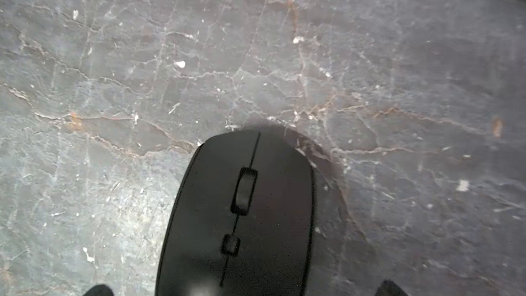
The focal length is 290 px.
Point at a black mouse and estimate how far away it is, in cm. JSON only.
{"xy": [238, 235], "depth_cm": 11.2}
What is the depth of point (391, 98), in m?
0.12
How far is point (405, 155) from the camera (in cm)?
12.2
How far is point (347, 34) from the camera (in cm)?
13.0
